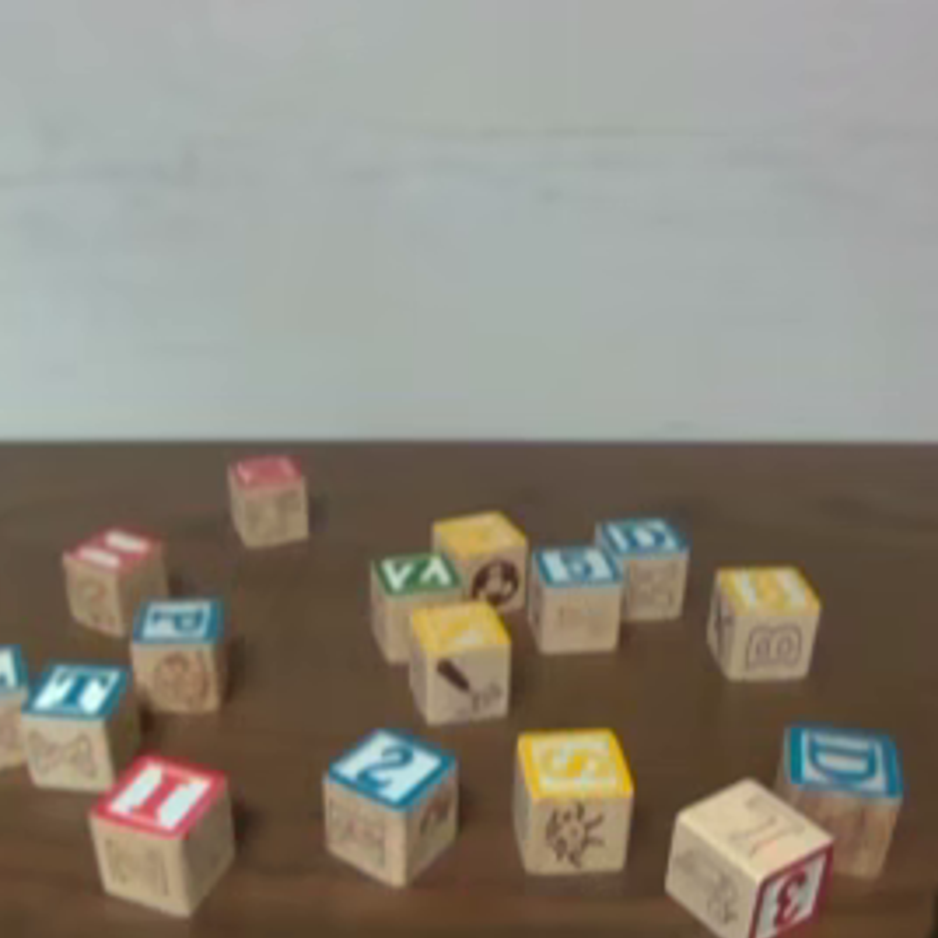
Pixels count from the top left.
Imagine a barrier running down the left edge of the frame. Which would be nearer to it sideways, the yellow-topped cube at <572, 785> or the butterfly cube at <750, 852>?
Answer:
The yellow-topped cube.
Which way, left or right, is the correct direction to pan the camera to centre the butterfly cube at <750, 852>?
Answer:
Right.
